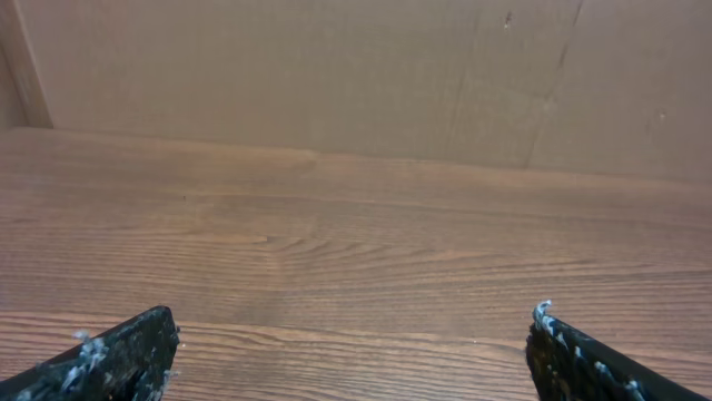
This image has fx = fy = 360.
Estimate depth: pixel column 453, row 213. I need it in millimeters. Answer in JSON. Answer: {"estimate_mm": 479}
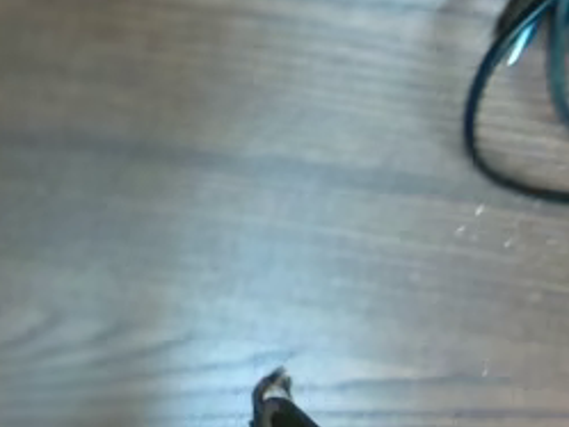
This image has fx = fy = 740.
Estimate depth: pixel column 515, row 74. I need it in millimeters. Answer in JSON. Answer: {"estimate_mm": 307}
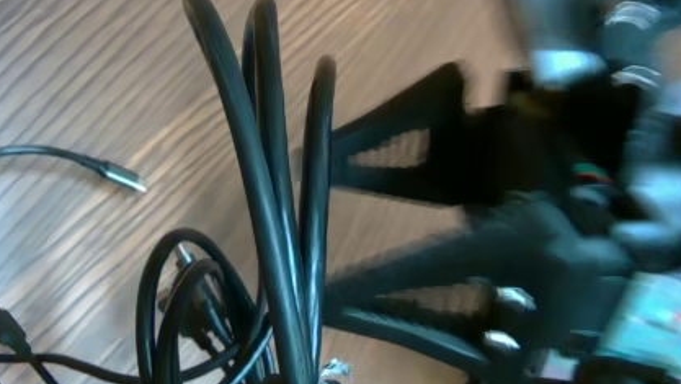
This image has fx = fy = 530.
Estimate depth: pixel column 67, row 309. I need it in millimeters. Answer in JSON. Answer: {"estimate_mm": 307}
